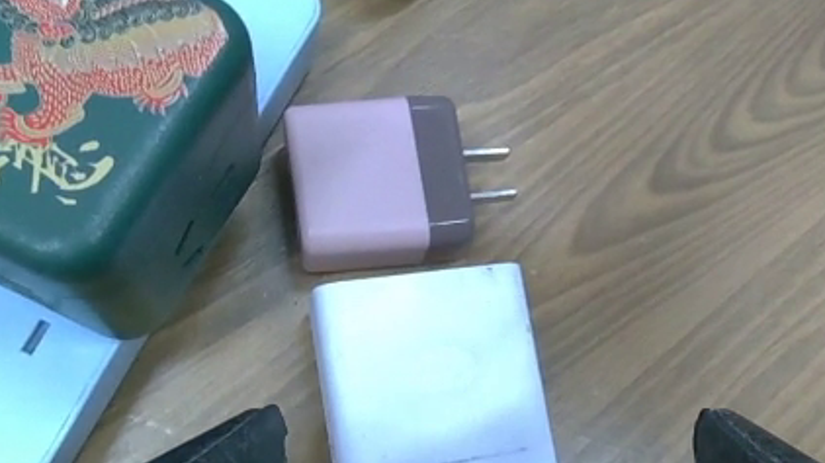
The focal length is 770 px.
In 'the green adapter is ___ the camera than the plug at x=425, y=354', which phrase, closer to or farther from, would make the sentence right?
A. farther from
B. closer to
B
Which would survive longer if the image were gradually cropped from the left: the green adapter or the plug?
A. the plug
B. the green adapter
A
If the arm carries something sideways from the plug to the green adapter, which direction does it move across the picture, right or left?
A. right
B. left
B
